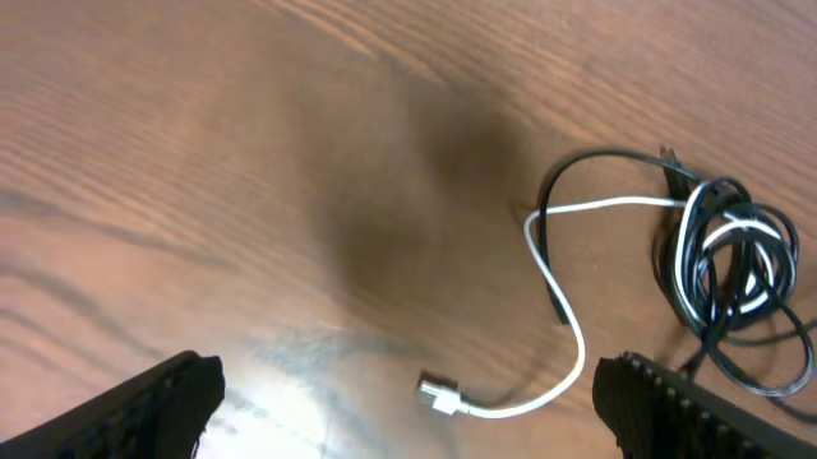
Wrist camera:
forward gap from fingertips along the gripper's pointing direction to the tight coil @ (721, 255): 8.0 in.
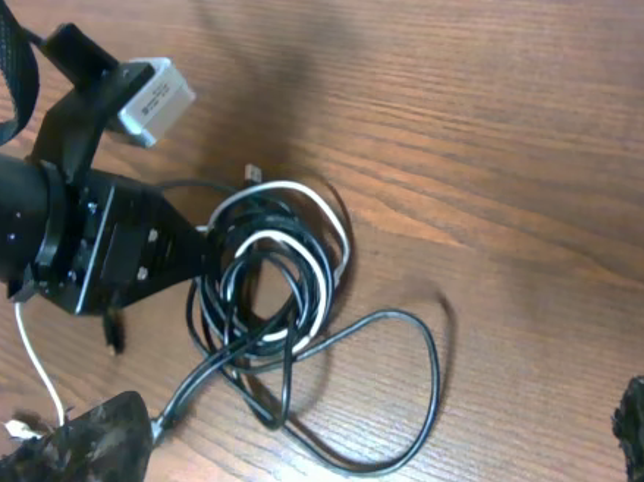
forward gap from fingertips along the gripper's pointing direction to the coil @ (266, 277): 8.6 in.
